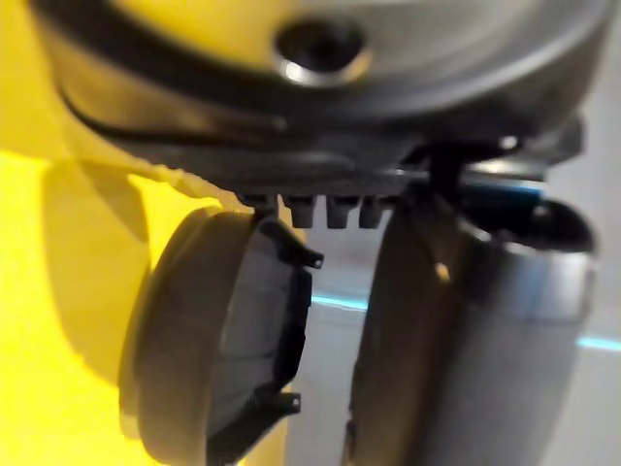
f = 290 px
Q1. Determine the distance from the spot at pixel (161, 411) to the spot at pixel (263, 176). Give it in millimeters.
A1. 114

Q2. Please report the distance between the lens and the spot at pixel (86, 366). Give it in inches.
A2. 5

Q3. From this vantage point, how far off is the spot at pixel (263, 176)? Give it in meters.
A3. 0.07

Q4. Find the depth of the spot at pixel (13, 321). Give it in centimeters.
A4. 9

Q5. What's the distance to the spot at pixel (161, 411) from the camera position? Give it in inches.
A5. 5

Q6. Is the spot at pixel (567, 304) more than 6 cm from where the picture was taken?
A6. no

